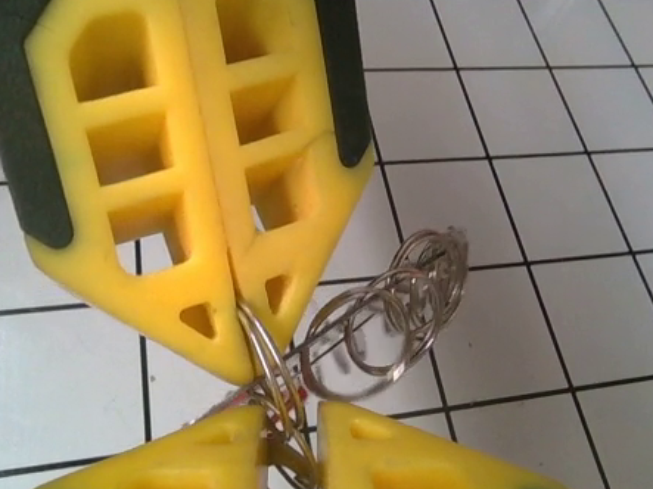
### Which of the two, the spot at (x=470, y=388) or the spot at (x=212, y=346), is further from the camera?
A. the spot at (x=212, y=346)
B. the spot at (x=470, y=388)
B

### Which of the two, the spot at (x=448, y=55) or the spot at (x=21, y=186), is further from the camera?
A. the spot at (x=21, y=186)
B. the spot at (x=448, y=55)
B

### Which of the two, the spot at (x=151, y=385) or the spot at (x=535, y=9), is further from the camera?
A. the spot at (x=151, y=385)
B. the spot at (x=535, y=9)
B

